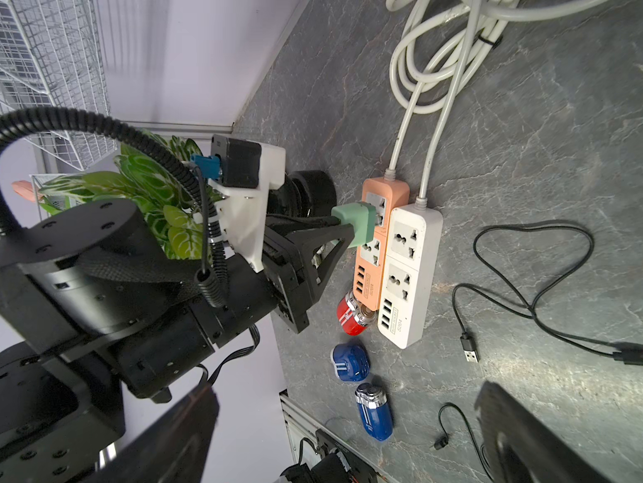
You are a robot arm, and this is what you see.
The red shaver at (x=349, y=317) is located thirty-two centimetres from the end effector's fingertips.
